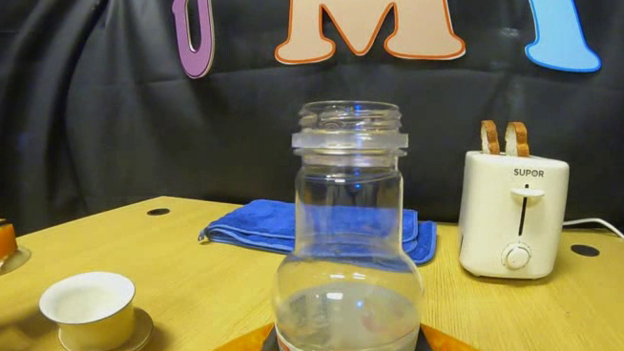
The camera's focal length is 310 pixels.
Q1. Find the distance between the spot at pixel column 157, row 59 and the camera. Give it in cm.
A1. The camera is 68.2 centimetres from the spot at pixel column 157, row 59.

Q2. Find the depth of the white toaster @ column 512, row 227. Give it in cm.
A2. Roughly 26.8 centimetres from the viewpoint.

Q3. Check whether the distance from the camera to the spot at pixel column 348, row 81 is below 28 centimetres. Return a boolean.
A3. false

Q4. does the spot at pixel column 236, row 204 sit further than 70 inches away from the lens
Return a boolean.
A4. false

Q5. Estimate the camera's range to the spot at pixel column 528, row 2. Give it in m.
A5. I'd say 0.356 metres.

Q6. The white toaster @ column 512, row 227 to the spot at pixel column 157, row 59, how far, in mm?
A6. It comes to 858 millimetres.

